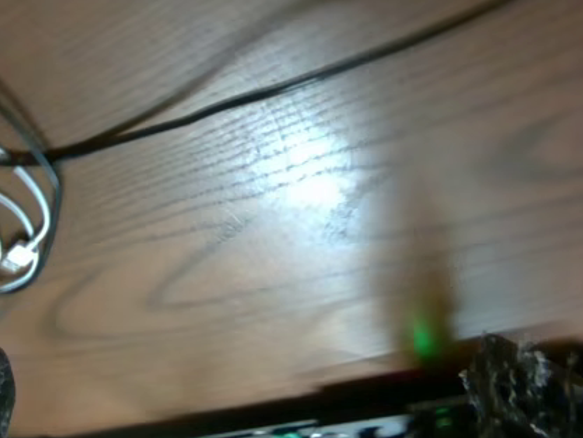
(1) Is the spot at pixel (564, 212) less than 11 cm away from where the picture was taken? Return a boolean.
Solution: False
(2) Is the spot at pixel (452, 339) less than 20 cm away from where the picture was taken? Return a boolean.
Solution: False
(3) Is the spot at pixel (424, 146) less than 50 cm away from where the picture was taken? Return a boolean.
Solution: True
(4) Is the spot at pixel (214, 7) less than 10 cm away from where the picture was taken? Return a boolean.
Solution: False
